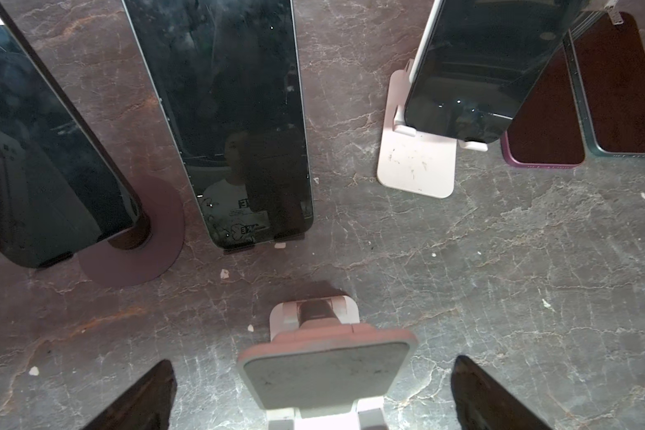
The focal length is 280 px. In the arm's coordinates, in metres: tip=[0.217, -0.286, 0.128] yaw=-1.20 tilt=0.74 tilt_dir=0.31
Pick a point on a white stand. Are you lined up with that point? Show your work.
White stand: at (417, 160)
Going straight down, the gripper lands at: (313, 367)
Gap right in the image ≈ 0.095 m
Gap up in the image ≈ 0.128 m
Image right, in the arm's axes = (cos(yaw), sin(yaw)) = (cos(-1.20), sin(-1.20)) = (0.362, -0.932)
Image up, in the arm's axes = (-sin(yaw), cos(yaw)) = (0.932, 0.362)
Move = gap right * image right + gap up * image up = 0.095 * (0.362, -0.932) + 0.128 * (0.932, 0.362) = (0.154, -0.042) m
Goal = tip + move = (0.217, -0.286) + (0.154, -0.042) = (0.371, -0.328) m
Distance to move = sqrt(0.154^2 + (-0.042)^2) = 0.160 m
Lined up (within 0.02 m)? 0.160 >= 0.02, so no
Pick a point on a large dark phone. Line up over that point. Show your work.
Large dark phone: at (213, 21)
Going straight down, the gripper lands at: (313, 367)
Gap right in the image ≈ -0.045 m
Gap up in the image ≈ 0.133 m
Image right, in the arm's axes = (cos(yaw), sin(yaw)) = (cos(-1.20), sin(-1.20)) = (0.362, -0.932)
Image up, in the arm's axes = (-sin(yaw), cos(yaw)) = (0.932, 0.362)
Move = gap right * image right + gap up * image up = -0.045 * (0.362, -0.932) + 0.133 * (0.932, 0.362) = (0.108, 0.090) m
Goal = tip + move = (0.217, -0.286) + (0.108, 0.090) = (0.325, -0.196) m
Distance to move = sqrt(0.108^2 + 0.090^2) = 0.141 m
Lined up before the move (within 0.02 m)? 0.141 >= 0.02, so no
